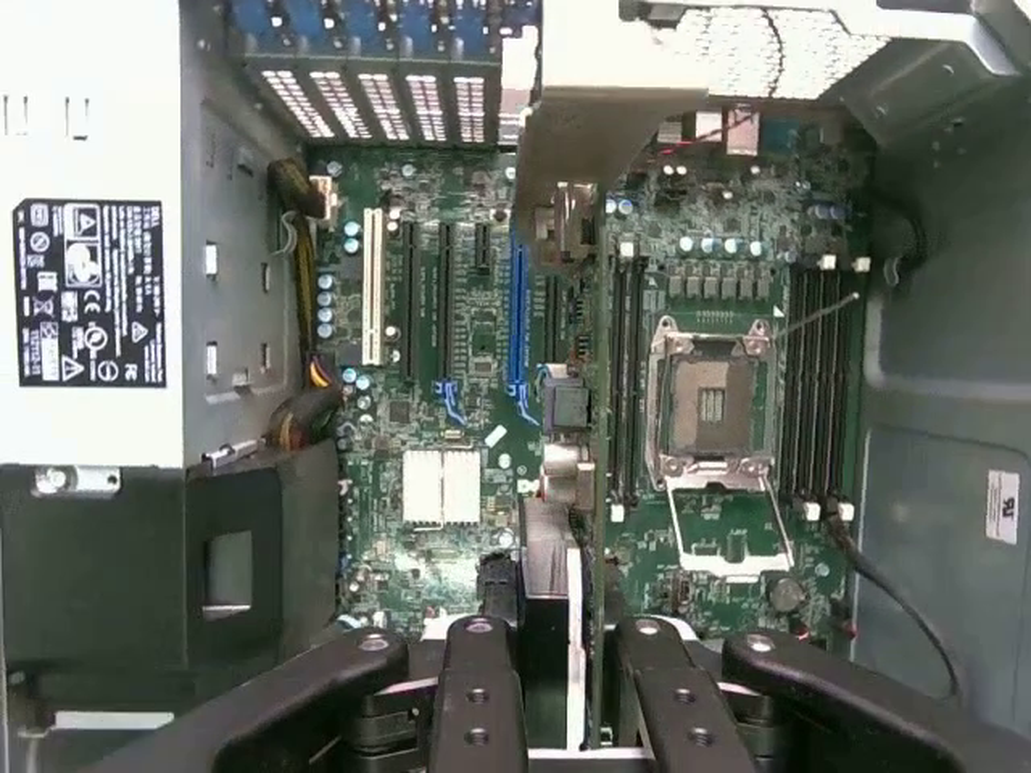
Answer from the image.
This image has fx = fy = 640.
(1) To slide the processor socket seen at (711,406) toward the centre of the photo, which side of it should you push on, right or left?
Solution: Right.
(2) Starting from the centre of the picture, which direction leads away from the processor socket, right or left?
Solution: Left.
